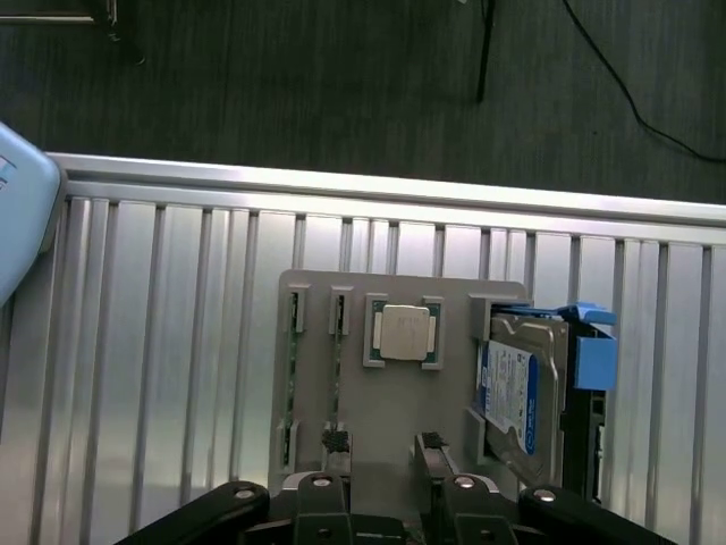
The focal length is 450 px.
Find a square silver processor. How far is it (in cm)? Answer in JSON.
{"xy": [402, 324], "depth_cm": 36.0}
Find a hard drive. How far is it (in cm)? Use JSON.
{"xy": [523, 379], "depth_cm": 27.6}
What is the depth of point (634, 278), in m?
0.391
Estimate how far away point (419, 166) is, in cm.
123.3
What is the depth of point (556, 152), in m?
1.260
